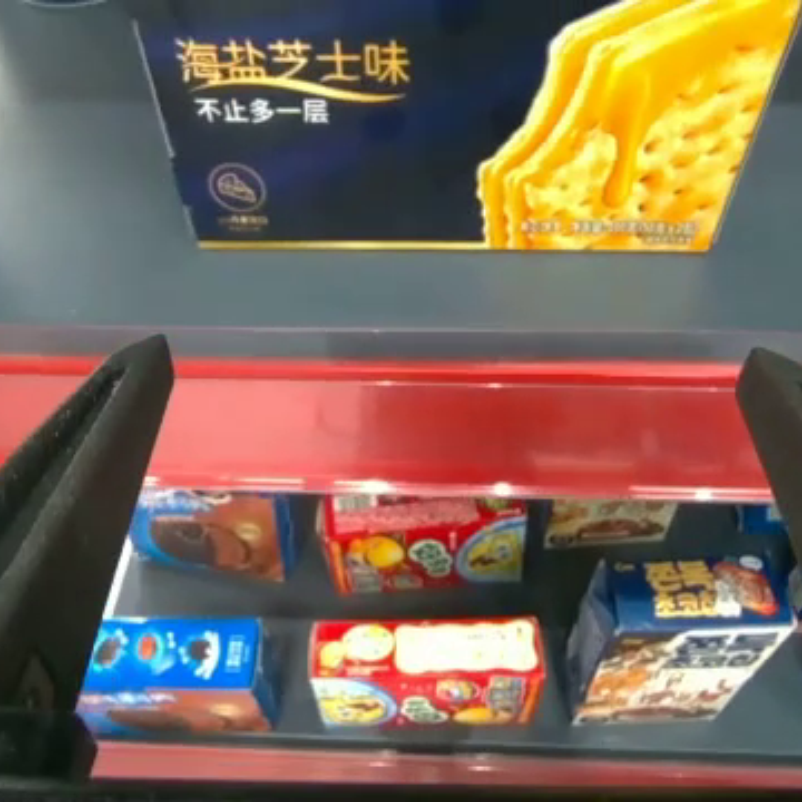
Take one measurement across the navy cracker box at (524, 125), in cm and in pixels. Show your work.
Physical size ~ 15.0 cm
Opposite edges: (163, 125), (756, 125)
Size in pixels = 756 - 163 = 593 px
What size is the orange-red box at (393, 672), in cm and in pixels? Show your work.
Physical size ~ 14.1 cm
Opposite edges: (310, 674), (544, 670)
Size in pixels = sqrt((544 - 310)**2 + (674 - 670)**2) = 234 px
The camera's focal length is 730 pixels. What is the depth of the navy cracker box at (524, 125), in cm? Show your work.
Distance from the camera = focal length * physical size / size in pixels = 730 * 15.0 / 593 = 18.5 cm
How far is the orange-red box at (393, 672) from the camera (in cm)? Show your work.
Distance from the camera = focal length * physical size / size in pixels = 730 * 14.1 / 234 = 44.0 cm
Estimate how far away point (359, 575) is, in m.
0.529
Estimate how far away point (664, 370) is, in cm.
18.6
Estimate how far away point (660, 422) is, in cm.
19.1
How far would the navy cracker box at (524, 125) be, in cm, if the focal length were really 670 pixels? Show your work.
Distance from the camera = focal length * physical size / size in pixels = 670 * 15.0 / 593 = 16.9 cm
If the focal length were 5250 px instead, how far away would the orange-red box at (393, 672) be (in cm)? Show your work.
Distance from the camera = focal length * physical size / size in pixels = 5250 * 14.1 / 234 = 316.3 cm
